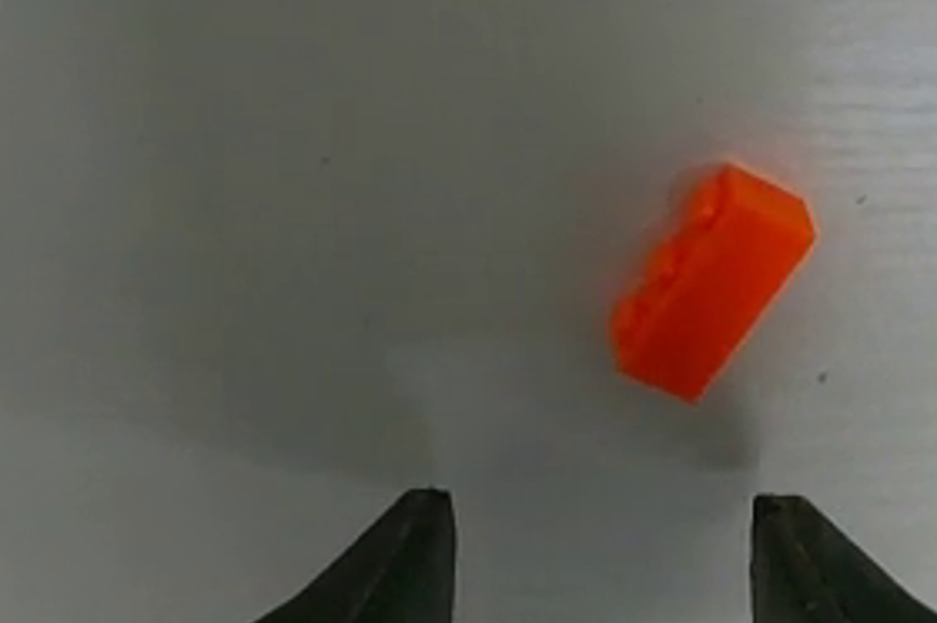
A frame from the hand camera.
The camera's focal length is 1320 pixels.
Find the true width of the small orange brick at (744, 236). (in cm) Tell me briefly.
About 1.3 cm, judging by the image.
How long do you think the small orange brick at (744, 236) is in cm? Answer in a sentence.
It's 2.5 cm long.
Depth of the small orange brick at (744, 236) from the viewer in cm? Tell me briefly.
13.3 cm from the camera.
